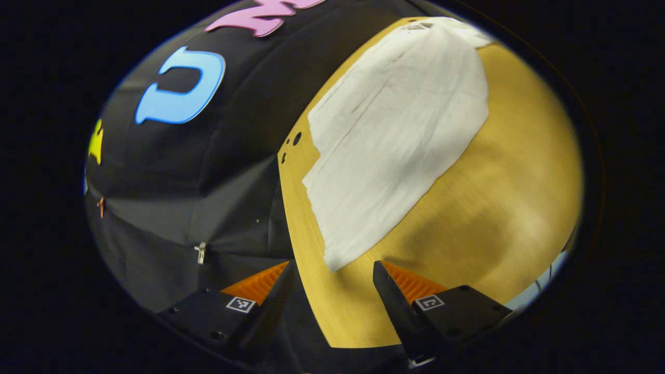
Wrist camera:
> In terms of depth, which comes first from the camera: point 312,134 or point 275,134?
point 312,134
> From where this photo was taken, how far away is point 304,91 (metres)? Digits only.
0.502
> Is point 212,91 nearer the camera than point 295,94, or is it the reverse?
point 212,91
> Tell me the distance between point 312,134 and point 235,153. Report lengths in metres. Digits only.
0.339
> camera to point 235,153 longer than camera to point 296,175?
yes
